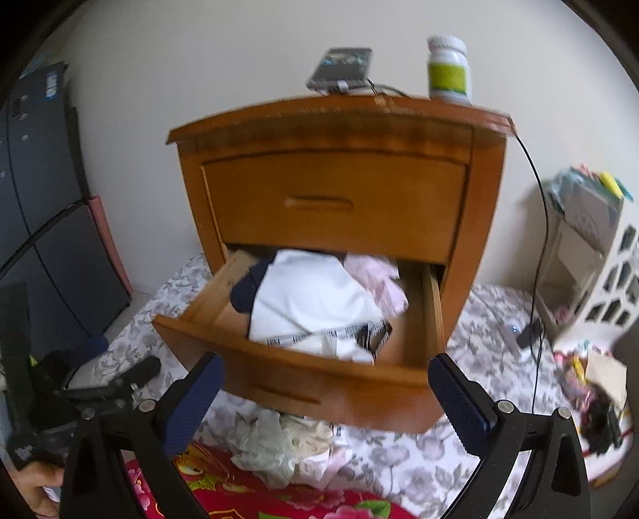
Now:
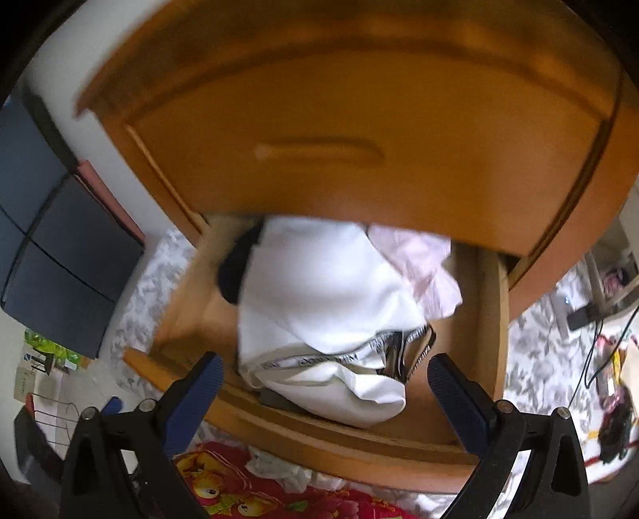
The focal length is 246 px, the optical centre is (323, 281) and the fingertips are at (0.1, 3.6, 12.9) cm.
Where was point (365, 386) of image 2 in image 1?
[344, 350]
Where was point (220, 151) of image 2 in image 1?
[262, 198]
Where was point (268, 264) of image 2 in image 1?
[277, 275]
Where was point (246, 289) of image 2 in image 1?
[261, 290]
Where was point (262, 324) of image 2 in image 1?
[269, 314]
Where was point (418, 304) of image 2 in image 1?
[377, 306]
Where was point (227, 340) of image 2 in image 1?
[235, 334]
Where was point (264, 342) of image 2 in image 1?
[270, 327]
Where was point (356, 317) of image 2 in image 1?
[335, 312]
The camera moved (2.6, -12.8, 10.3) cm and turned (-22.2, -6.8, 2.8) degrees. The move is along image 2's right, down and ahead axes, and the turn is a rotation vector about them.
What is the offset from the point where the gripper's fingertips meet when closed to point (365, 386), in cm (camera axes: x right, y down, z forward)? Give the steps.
Same point in image 1: (344, 350)
Lens distortion: small
With the camera's turn undone = (344, 350) rotated by (22.2, 6.8, -2.8) degrees = (374, 251)
Shift in y = 251 − 386 = -135 px
Pixels from centre = 251 − 281 = -30 px
Depth = (focal length × move down − pixels from centre × move ahead) ÷ shift = (246 × (-12.8) − (-30) × 10.3) ÷ (-135) = (-3148.8 − (-309)) ÷ (-135) = -2839.8 ÷ (-135) = 21.0 cm
Right of the camera ≈ 3.8 cm
Down from the camera ≈ 9.7 cm
Offset = (right, down, depth) − fingertips = (3.8, 9.7, 21.0) − (0.1, 3.6, 12.9) = (3.7, 6.1, 8.1) cm
Between the fingers? no
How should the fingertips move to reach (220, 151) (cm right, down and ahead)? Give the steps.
Same point in image 1: (262, 198)
Lens distortion: too large to triangulate
Depth ≈ 17.1 cm
Right of the camera ≈ -8.7 cm
Down from the camera ≈ -10.9 cm
Offset = (right, down, depth) − fingertips = (-8.7, -10.9, 17.1) − (0.1, 3.6, 12.9) = (-8.8, -14.5, 4.2) cm
Between the fingers? no
